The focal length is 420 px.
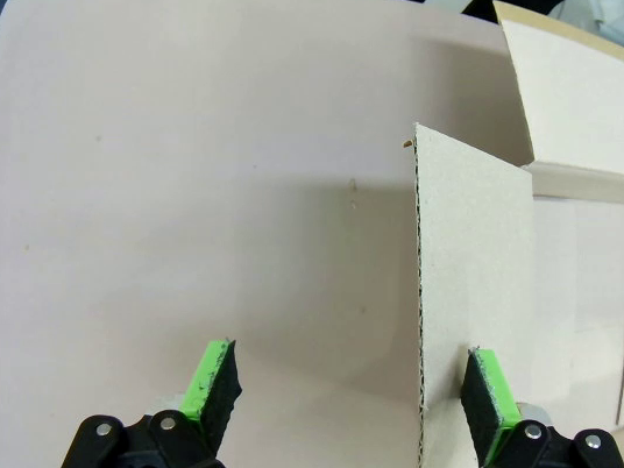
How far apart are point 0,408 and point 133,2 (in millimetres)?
347

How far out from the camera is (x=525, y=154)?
0.34 metres

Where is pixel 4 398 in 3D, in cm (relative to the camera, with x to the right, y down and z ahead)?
(-24.9, 12.8, 25.7)

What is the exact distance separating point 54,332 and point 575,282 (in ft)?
1.44

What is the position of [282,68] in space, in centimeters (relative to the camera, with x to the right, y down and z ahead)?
(-2.3, -12.7, 30.6)

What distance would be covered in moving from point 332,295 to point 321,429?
10.2cm

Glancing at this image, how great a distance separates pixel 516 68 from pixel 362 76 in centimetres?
12.6

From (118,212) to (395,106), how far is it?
0.22 meters

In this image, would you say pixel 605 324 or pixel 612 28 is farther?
pixel 612 28

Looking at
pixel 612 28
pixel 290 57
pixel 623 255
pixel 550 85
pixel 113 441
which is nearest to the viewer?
pixel 113 441

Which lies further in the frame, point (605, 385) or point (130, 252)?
point (605, 385)

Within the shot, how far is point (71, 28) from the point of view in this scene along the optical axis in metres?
0.28

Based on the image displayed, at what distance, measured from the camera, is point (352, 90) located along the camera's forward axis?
313mm

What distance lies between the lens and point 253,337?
291mm

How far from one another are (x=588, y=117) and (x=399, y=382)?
0.24 metres

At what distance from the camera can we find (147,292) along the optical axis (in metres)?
0.28

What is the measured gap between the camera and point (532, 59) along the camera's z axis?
22.9 cm

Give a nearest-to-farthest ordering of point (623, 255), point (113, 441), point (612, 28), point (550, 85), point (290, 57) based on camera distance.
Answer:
point (113, 441)
point (550, 85)
point (290, 57)
point (623, 255)
point (612, 28)

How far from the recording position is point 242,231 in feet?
0.97

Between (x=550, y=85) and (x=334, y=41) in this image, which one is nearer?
(x=550, y=85)

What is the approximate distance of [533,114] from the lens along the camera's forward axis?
21.9 cm

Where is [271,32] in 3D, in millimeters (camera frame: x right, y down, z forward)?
(-32, -159, 307)

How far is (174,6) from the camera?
297 millimetres
